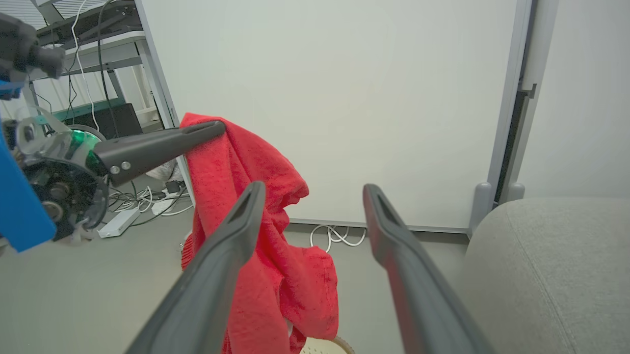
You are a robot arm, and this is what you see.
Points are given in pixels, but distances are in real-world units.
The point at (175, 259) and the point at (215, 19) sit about 79.8 cm from each other.
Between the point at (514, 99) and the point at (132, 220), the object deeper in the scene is the point at (132, 220).
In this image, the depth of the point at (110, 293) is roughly 77.7 cm.
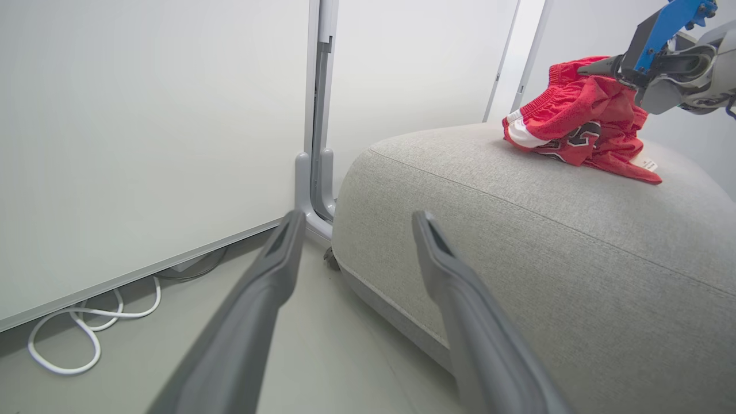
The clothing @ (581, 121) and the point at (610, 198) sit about 10.4 cm from each other.
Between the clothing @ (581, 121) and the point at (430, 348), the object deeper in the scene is the point at (430, 348).
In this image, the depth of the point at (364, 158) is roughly 46.1 cm.
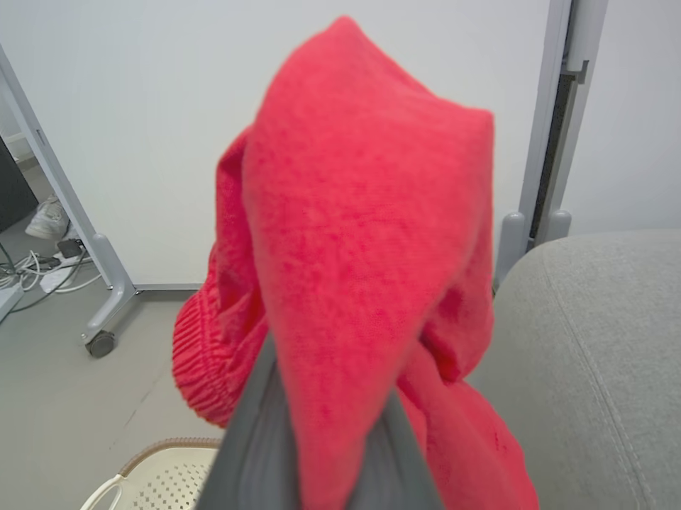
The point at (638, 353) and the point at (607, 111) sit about 46.2 cm from each other.
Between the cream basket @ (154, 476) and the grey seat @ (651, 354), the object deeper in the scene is the cream basket.
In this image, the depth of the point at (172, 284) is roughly 88.7 cm.
